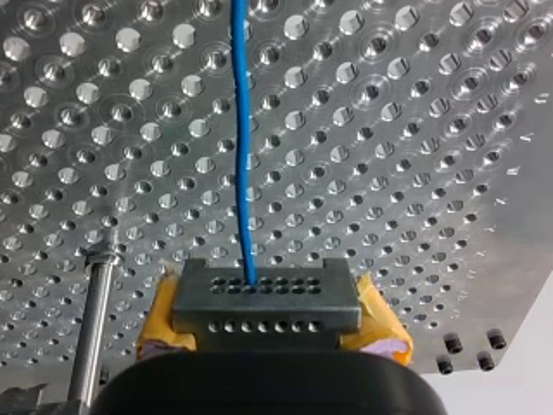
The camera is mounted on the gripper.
camera distance: the perforated metal desk at pixel (422, 130) less than point (422, 218)? Yes or no?
yes
camera distance: point (348, 97) less than point (434, 272)? Yes or no?
yes
camera distance: the slim upright steel post at pixel (97, 319) less than point (377, 76)? Yes or no?
no
camera distance: point (382, 256) less than point (377, 165)? Yes or no?
no
Find the depth of point (147, 182). Report lengths in m.
~0.237 m
